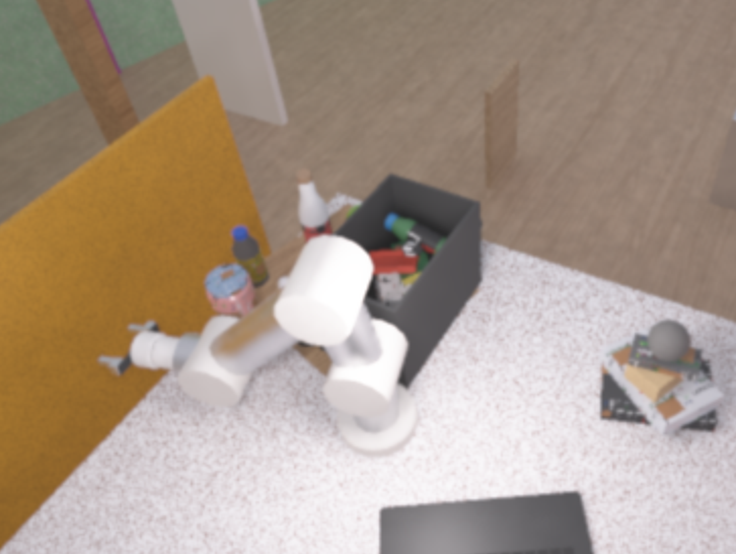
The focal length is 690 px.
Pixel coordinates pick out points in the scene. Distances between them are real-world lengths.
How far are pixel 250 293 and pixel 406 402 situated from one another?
14.25 inches

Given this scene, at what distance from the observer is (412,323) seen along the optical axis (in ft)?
3.874

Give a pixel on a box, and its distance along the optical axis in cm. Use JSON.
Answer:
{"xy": [661, 366], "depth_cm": 107.8}

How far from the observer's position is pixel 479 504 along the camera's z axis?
1.086 meters

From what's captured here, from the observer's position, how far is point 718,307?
234.2cm

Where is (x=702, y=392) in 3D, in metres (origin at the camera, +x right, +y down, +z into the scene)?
(0.559, 0.194, 1.102)

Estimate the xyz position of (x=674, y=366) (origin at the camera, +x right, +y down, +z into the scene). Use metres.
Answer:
(0.496, 0.145, 1.072)

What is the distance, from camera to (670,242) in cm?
258.4

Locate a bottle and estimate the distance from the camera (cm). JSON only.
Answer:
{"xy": [250, 256], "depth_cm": 143.0}

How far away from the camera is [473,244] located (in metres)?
1.303

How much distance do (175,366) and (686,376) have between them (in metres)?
0.845

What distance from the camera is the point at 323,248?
3.189 ft

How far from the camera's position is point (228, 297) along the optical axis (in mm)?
1290

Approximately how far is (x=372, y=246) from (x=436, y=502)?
0.513 metres

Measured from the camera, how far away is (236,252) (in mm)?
1427
